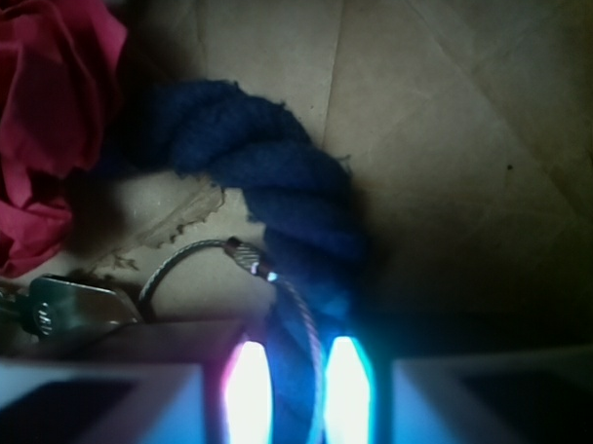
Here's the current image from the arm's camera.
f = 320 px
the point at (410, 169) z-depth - 68 millimeters
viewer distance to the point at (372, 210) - 69 millimeters
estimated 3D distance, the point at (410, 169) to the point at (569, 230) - 38 millimeters
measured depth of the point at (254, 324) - 71 millimeters
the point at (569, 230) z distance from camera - 67 millimeters
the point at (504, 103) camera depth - 67 millimeters
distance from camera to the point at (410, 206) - 69 millimeters
